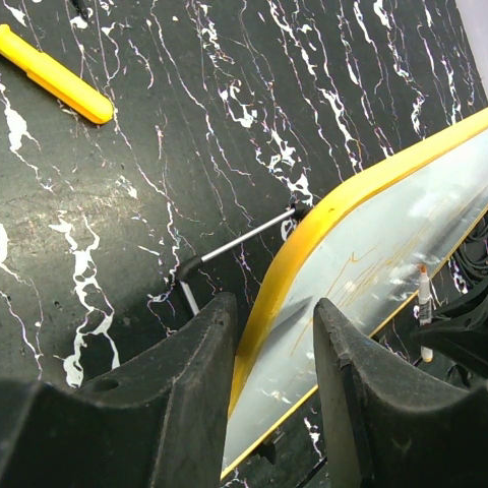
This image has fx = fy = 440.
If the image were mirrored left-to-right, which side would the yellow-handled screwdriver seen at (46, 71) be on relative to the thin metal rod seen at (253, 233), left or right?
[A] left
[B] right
B
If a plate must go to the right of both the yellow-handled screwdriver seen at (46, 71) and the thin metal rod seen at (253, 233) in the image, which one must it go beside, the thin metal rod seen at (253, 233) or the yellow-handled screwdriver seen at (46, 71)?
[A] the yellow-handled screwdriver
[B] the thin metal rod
B
